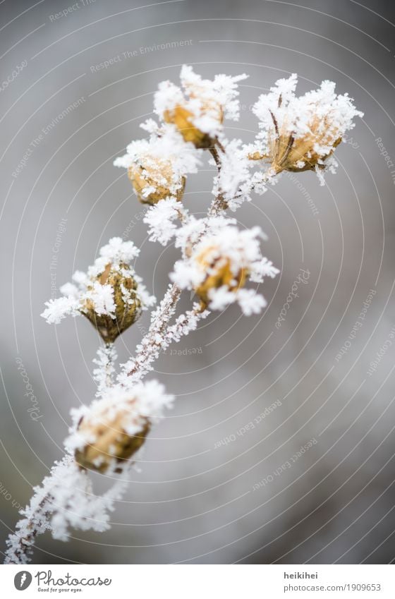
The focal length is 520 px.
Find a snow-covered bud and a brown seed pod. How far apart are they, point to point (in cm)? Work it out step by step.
Snow-covered bud: at (104, 292), depth ~ 6.8 cm
Brown seed pod: at (120, 302), depth ~ 6.9 cm
Gap in the image plane ~ 0.2 cm
Depth gap = 6.9 - 6.8 = 0.1 cm
Straight-line distance = sqrt(gap in the image plane**2 + depth gap**2) = sqrt(0.2**2 + 0.1**2) = 0.2 cm
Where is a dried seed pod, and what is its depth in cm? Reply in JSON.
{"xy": [301, 125], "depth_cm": 6.4}
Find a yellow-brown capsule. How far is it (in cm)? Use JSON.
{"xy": [298, 148], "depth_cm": 6.6}
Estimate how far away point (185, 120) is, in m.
0.056
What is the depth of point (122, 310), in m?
0.070
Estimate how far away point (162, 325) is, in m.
0.068
